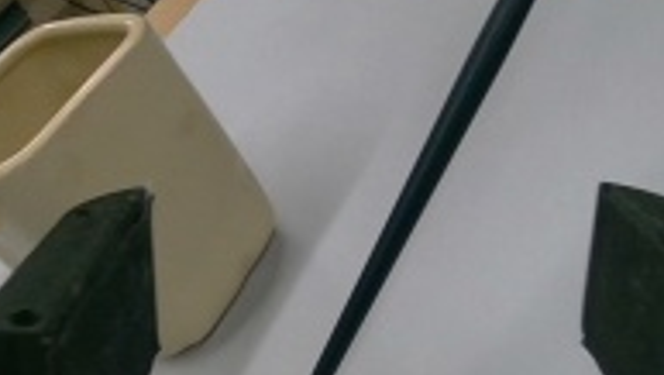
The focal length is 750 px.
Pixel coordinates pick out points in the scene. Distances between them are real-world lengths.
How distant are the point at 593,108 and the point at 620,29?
48mm

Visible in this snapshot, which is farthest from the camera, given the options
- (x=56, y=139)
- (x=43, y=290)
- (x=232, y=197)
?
(x=232, y=197)

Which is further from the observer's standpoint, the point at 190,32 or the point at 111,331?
the point at 190,32

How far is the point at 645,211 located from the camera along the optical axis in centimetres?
9.4

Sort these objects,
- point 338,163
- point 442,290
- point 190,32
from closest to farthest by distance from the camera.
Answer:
point 442,290 → point 338,163 → point 190,32

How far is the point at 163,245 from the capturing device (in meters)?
0.256

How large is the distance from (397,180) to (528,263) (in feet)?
0.240

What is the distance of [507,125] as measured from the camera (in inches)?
11.86

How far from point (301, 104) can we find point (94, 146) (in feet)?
0.515

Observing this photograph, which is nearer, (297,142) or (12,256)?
(12,256)

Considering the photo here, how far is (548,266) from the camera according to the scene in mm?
246

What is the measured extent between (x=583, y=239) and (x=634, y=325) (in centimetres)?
16.4

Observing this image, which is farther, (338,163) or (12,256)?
(338,163)

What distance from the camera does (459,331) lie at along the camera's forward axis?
24.3 centimetres

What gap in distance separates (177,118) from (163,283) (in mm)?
58

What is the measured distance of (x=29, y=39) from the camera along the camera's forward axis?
284mm

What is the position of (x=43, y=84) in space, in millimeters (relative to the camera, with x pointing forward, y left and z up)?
(294, 116, 41)

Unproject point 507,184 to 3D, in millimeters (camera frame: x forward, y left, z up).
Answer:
(279, -64, 1)

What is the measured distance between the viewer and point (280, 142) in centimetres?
35.9

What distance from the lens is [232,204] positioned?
28.3 centimetres

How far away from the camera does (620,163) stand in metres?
0.264

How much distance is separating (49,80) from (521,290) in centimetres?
19.7

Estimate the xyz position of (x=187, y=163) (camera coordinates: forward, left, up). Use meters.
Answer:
(0.262, 0.051, 0.008)
